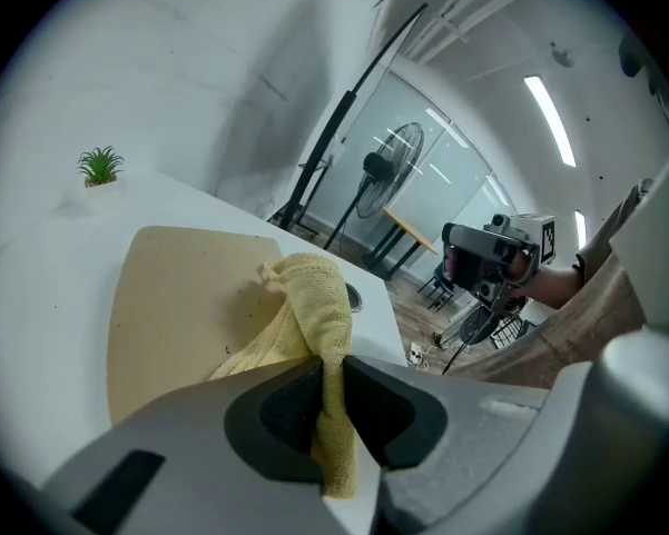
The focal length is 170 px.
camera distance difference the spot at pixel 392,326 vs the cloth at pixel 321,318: 17 centimeters
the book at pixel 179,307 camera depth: 9 centimeters
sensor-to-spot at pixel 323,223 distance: 273 centimeters
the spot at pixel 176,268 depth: 11 centimeters
